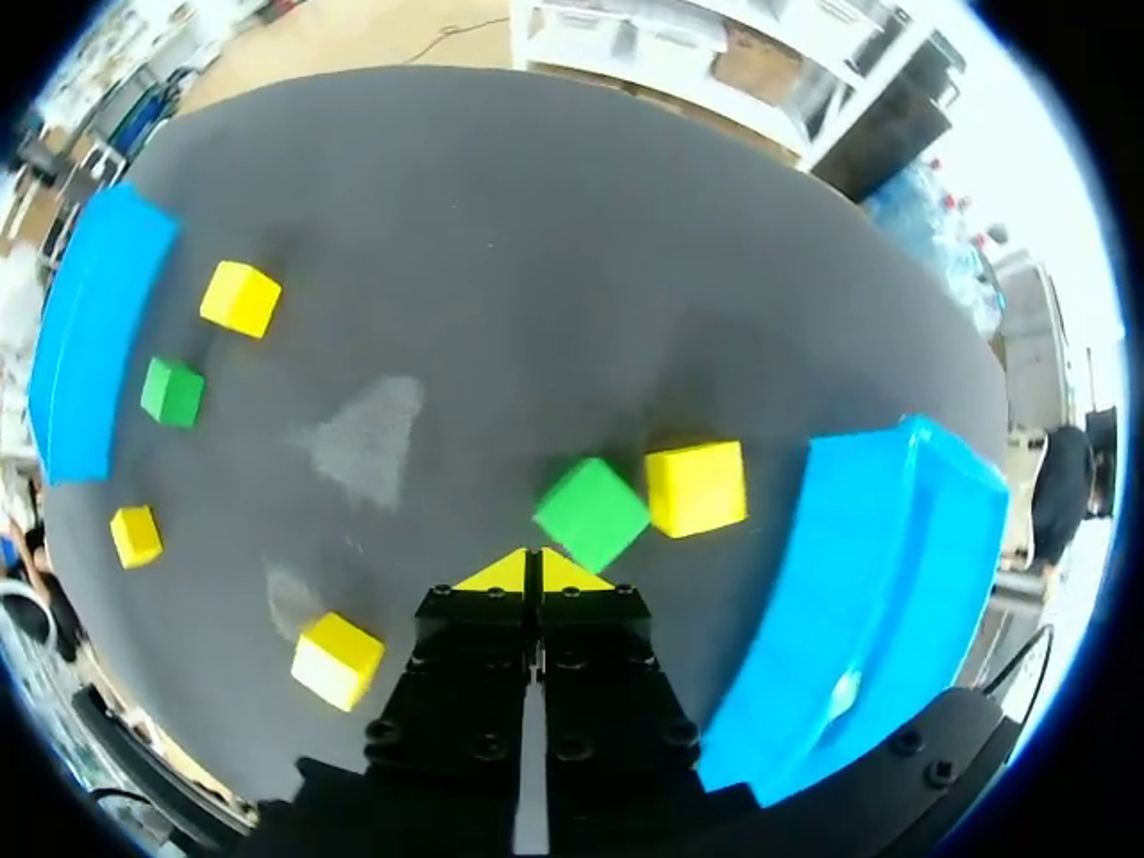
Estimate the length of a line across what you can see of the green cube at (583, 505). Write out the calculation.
Actual size ≈ 3.2 cm
Opposite edges: (559, 481), (626, 548)
Size in pixels = √((626 - 559)² + (548 - 481)²) = 95 px
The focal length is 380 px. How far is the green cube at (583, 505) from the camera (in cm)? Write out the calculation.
Depth = focal length × actual size / size in pixels = 380 × 3.2 / 95 = 12.8 cm
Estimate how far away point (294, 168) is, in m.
0.163
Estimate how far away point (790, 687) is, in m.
0.103
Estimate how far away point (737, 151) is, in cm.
16.7
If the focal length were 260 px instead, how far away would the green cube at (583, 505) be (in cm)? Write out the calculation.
Depth = focal length × actual size / size in pixels = 260 × 3.2 / 95 = 8.8 cm
